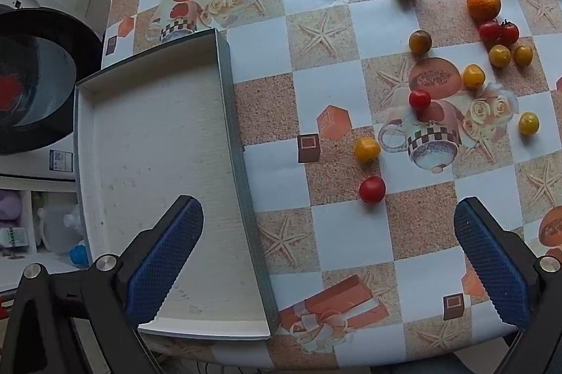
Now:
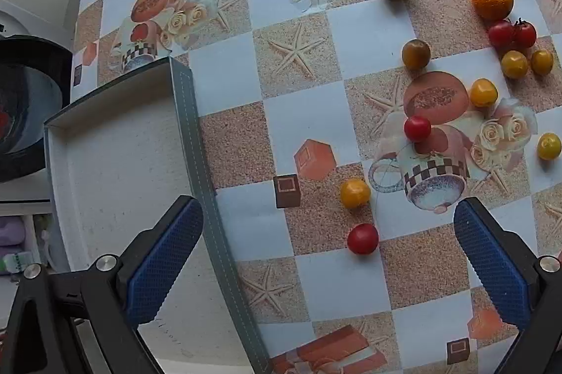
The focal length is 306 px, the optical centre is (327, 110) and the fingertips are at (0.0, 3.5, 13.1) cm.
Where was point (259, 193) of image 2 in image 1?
[284, 150]
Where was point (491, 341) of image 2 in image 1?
[482, 299]
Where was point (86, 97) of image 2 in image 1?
[123, 62]
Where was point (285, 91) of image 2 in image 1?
[312, 65]
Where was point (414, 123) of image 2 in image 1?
[417, 94]
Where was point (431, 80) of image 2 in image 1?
[431, 64]
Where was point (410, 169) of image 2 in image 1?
[412, 133]
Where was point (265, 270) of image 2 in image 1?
[283, 220]
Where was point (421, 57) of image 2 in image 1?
[424, 44]
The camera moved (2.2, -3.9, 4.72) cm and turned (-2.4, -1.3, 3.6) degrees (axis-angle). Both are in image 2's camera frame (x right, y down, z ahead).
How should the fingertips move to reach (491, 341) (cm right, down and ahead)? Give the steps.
Same point in image 1: (482, 299)
Lens distortion: too large to triangulate
Depth ≈ 17.7 cm
Right of the camera ≈ 14.0 cm
Down from the camera ≈ 19.8 cm
From the fingertips = (right, down, depth) − fingertips = (14.0, 19.8, 17.7) − (0.0, 3.5, 13.1) = (14.0, 16.3, 4.6) cm
Is that point where the fingertips would close? no
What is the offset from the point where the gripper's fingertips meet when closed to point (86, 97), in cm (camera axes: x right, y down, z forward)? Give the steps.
Same point in image 1: (123, 62)
Lens distortion: too large to triangulate
Depth ≈ 23.4 cm
Right of the camera ≈ -24.0 cm
Down from the camera ≈ -1.4 cm
From the fingertips = (right, down, depth) − fingertips = (-24.0, -1.4, 23.4) − (0.0, 3.5, 13.1) = (-24.0, -4.9, 10.3) cm
Is that point where the fingertips would close? no
